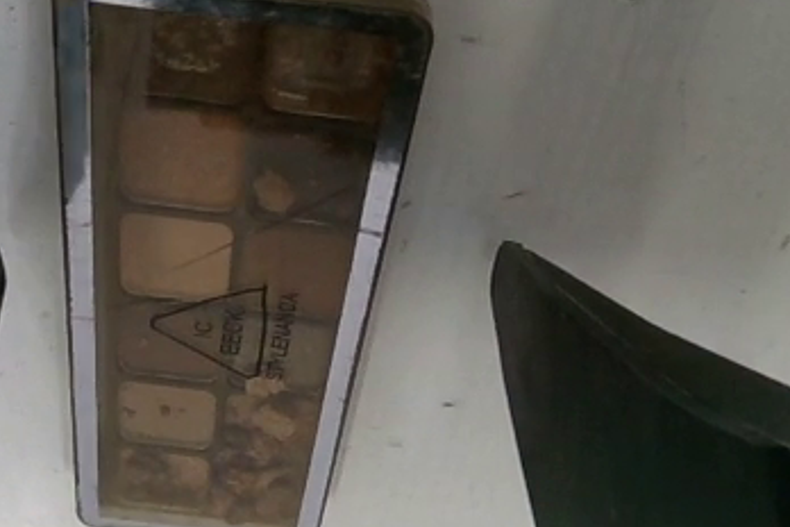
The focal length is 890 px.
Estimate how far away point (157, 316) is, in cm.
15.5
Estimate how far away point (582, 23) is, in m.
0.127
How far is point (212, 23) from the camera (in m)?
0.122
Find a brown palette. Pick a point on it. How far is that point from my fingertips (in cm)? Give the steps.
Where the fingertips would meet: pixel (244, 264), depth ≈ 14.9 cm
Brown palette: pixel (239, 244), depth ≈ 14.4 cm
Ahead = object depth - fingertip depth = 14.4 - 14.9 = -0.5 cm
Right of the fingertips ≈ -0.1 cm
Down from the fingertips ≈ -0.4 cm
Straight-line distance = √(ahead² + right² + down²) = √((-0.5)² + (-0.1)² + (-0.4)²) = 0.6 cm
